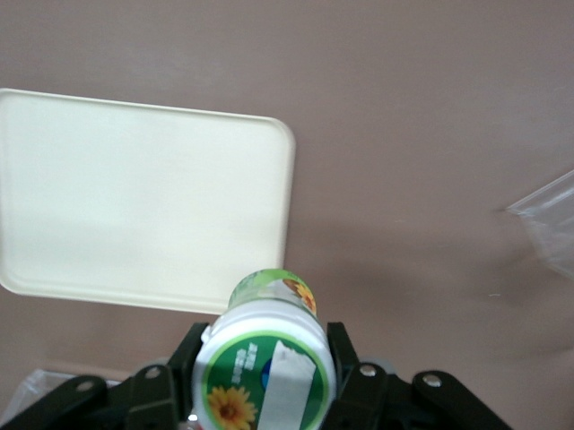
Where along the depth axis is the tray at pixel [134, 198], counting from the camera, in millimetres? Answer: 453
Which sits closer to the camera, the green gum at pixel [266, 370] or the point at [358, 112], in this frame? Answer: green gum at pixel [266, 370]
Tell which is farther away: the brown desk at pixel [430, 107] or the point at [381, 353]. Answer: point at [381, 353]
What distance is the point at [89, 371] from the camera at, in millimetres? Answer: 504
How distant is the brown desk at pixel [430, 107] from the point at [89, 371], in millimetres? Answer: 602
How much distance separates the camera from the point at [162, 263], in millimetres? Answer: 470
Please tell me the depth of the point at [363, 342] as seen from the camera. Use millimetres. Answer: 495
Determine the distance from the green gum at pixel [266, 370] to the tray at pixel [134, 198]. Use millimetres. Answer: 395
